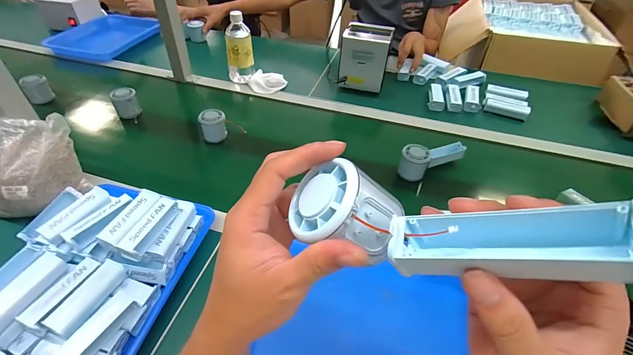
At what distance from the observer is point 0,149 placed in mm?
499

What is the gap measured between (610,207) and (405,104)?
0.833 meters

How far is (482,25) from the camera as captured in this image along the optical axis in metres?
1.092

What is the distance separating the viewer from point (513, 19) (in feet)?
3.985

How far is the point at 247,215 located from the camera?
0.199 meters

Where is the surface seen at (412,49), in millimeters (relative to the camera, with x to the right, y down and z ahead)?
(291, -391, 998)

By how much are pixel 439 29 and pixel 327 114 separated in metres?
0.562

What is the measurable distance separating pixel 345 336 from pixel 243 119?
0.748 m

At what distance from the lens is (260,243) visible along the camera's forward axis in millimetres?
199

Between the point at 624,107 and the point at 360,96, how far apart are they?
0.721 m

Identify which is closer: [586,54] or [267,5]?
[586,54]

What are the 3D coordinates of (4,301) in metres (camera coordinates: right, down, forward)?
(-0.382, 0.152, 0.380)

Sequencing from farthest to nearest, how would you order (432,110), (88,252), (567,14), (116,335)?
(567,14) → (432,110) → (88,252) → (116,335)

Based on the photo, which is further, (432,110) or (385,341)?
(432,110)

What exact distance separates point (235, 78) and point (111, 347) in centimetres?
75.4

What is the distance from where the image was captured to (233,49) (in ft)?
2.868

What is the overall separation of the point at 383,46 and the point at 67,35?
108.6 centimetres

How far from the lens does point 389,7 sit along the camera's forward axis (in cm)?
121.5

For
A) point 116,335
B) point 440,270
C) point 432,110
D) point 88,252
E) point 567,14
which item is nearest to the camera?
point 440,270

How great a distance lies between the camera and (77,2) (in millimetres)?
1133

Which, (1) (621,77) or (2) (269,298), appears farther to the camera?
(1) (621,77)

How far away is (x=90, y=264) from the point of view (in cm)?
44.7

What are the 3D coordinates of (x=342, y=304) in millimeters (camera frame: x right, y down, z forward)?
(37, 180, 456)
